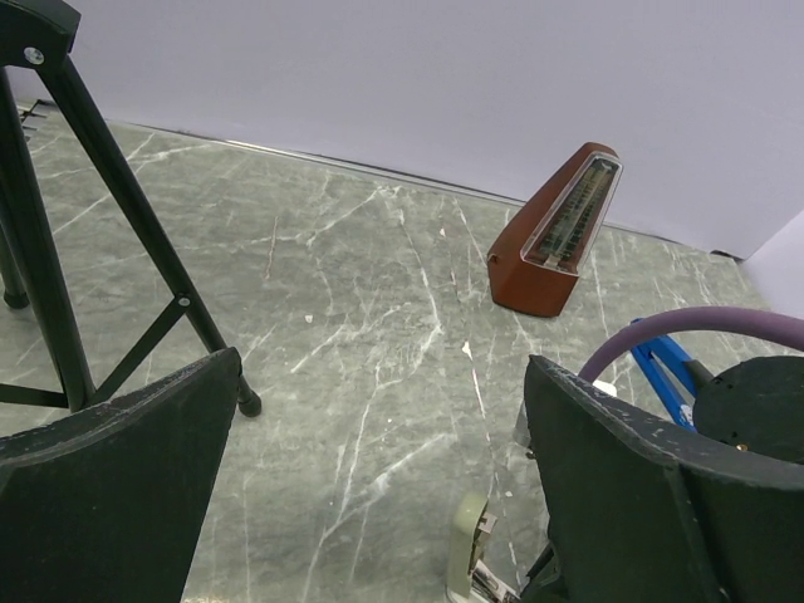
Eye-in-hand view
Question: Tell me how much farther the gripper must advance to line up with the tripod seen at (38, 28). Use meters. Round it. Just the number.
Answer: 0.10

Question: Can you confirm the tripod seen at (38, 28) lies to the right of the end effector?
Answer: nope

